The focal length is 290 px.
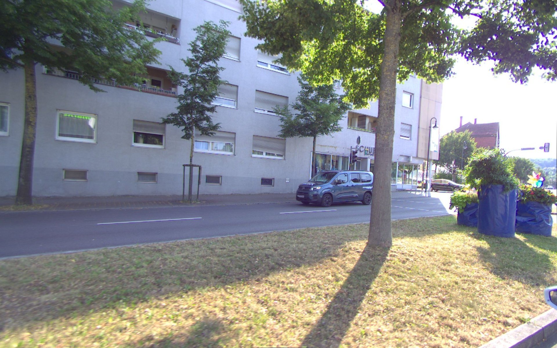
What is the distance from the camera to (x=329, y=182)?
14.2 m

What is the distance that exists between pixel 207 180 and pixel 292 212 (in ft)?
25.5

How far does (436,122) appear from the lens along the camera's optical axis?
1113 inches

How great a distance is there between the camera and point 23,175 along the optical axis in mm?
10526

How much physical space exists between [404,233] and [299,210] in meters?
5.03

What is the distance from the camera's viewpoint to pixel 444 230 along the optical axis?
7.15 meters

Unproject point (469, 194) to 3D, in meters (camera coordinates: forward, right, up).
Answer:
(8.23, 5.45, -0.50)

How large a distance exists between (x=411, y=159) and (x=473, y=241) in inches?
885

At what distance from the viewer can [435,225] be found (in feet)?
25.3

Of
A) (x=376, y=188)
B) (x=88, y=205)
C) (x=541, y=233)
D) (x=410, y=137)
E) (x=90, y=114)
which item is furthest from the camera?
(x=410, y=137)

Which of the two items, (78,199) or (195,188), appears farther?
(195,188)

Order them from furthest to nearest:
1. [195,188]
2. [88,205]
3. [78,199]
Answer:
[195,188], [78,199], [88,205]

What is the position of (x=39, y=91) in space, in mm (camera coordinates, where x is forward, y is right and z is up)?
(12518, -10568, 3560)

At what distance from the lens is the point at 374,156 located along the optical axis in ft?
17.1

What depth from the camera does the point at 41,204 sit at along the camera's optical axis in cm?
1084

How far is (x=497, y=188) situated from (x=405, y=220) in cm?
246

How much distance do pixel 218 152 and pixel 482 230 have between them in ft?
43.9

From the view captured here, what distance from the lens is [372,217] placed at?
5.24m

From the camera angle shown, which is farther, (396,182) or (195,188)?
(396,182)

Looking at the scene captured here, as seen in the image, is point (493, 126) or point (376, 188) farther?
point (493, 126)

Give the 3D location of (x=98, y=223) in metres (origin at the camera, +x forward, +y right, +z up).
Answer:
(7.75, -4.95, -1.23)

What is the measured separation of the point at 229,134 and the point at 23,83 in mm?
9515

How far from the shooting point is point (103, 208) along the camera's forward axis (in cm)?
1101
